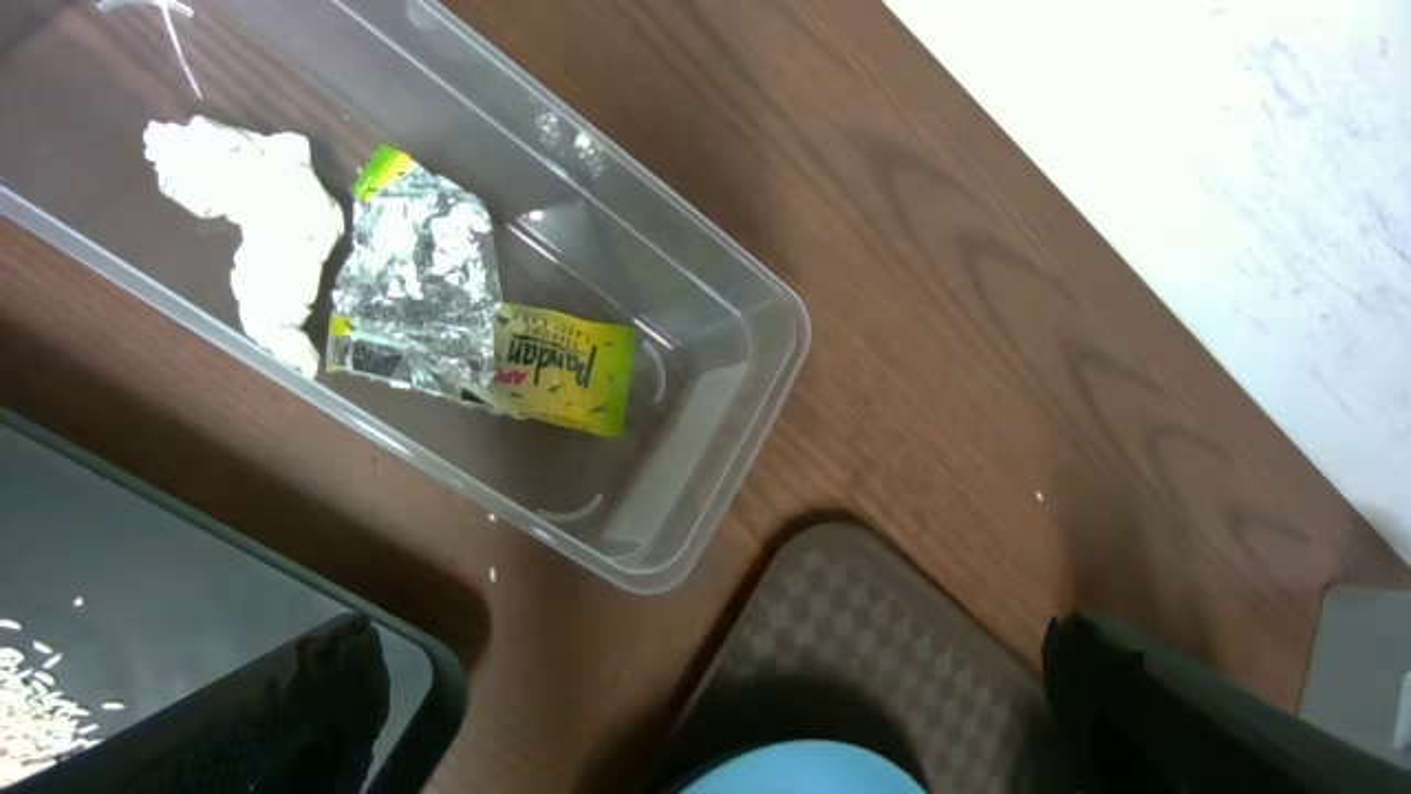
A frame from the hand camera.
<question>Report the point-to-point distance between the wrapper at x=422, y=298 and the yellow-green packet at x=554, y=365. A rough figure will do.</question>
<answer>6 cm.</answer>
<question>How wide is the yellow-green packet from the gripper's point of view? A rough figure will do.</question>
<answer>6 cm.</answer>
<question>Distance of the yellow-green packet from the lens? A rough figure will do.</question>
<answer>33 cm.</answer>
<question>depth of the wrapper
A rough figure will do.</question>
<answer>30 cm.</answer>
